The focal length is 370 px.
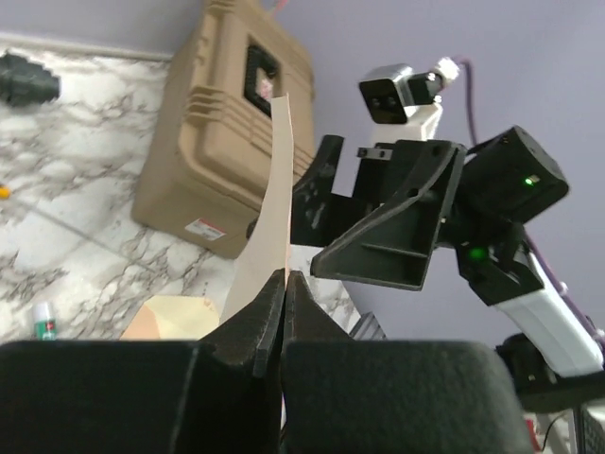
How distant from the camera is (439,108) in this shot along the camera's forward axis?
11.59 inches

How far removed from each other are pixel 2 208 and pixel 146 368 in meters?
0.54

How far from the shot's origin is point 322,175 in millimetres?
322

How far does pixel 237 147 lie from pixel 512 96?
1.754 ft

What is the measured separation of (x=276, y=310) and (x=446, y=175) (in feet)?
0.61

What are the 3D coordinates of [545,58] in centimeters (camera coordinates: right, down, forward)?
(41.9, -30.2, 63.9)

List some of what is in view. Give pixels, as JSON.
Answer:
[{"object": "sheet", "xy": [275, 198]}]

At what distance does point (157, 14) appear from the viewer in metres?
0.67

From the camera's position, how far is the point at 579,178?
668 millimetres

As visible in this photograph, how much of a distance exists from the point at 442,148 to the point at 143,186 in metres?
0.46

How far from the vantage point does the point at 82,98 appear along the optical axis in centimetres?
57.7

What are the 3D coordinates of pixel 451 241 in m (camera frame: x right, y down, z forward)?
(0.133, 0.009, 0.339)

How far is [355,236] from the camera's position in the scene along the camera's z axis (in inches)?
8.95

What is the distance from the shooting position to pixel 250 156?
1.578 ft

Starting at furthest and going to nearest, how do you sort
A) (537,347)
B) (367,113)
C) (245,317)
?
(367,113) > (537,347) > (245,317)

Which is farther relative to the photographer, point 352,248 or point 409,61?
point 409,61

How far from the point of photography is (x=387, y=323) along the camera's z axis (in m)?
0.97

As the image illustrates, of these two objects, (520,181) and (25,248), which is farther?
(25,248)
